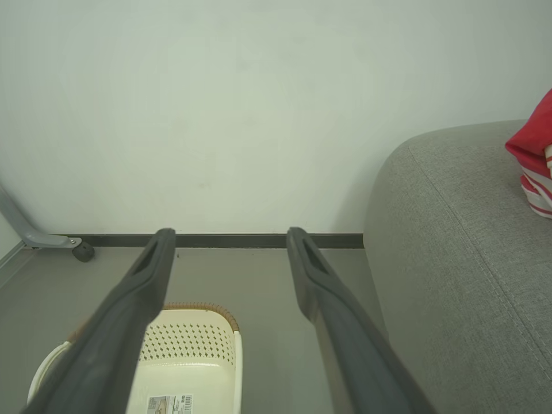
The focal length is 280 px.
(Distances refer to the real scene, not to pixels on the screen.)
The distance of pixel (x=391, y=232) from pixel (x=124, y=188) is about 64.6 centimetres.
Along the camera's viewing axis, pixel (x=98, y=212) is 77.6 centimetres out.
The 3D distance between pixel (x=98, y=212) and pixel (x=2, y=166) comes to 29.3 centimetres.
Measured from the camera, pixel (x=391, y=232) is 44.9 centimetres away.
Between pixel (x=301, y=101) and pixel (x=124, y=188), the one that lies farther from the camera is pixel (x=124, y=188).
